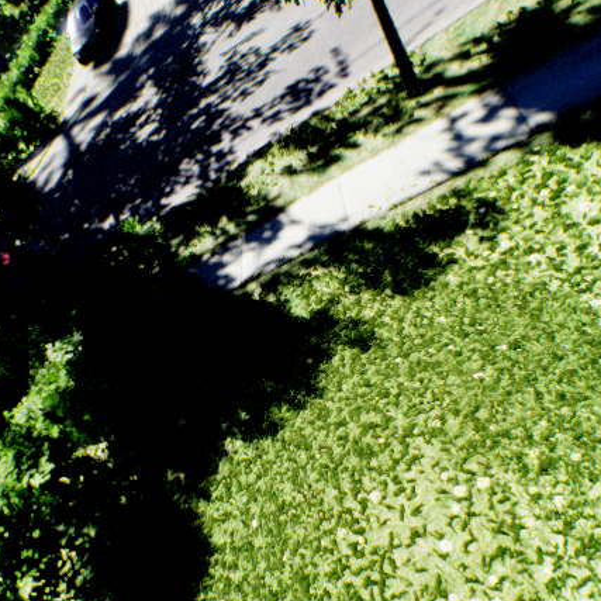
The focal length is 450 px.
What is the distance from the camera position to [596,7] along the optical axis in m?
5.92

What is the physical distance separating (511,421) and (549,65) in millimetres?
4499

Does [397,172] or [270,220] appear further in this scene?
[270,220]

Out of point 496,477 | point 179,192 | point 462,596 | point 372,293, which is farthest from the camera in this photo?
point 179,192

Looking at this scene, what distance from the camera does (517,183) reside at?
5085mm

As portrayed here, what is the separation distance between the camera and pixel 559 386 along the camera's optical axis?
138 inches

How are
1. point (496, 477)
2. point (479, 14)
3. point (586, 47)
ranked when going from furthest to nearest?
point (479, 14) > point (586, 47) > point (496, 477)

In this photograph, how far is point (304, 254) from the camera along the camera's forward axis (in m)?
6.33

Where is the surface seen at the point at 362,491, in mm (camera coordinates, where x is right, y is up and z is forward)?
(514, -1626, 3710)

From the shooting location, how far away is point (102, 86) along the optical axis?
19.8m

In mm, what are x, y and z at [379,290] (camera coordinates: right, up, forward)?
(860, 84, 5159)

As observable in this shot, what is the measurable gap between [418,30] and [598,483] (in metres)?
7.52

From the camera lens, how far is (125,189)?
11.8 metres

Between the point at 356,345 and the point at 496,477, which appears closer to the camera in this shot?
the point at 496,477

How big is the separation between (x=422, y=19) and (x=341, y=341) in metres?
6.18

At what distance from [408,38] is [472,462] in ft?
23.6

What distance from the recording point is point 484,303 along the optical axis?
4380 millimetres

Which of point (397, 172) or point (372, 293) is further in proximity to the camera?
point (397, 172)

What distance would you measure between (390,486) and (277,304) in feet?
9.59

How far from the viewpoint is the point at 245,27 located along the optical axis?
1304 centimetres

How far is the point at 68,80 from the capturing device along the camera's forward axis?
23648 mm

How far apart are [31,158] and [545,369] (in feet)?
75.9

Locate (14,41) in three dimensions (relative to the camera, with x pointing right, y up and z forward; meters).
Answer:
(-41.28, 36.89, 65.61)
